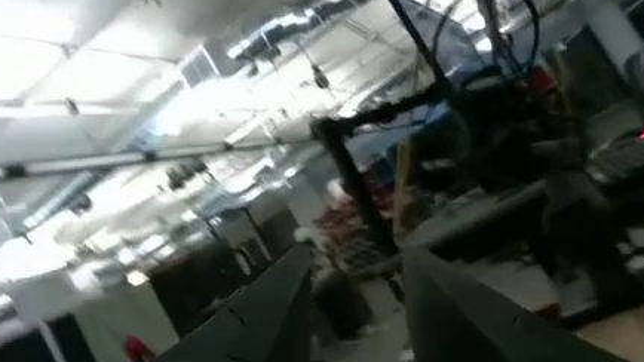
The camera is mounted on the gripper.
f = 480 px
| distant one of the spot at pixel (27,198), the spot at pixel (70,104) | spot at pixel (27,198) |
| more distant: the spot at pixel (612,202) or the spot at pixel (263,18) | spot at pixel (263,18) |
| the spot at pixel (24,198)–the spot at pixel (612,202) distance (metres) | 4.88 |
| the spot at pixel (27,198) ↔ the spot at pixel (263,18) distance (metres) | 2.80 |
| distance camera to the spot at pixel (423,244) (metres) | 1.20 |
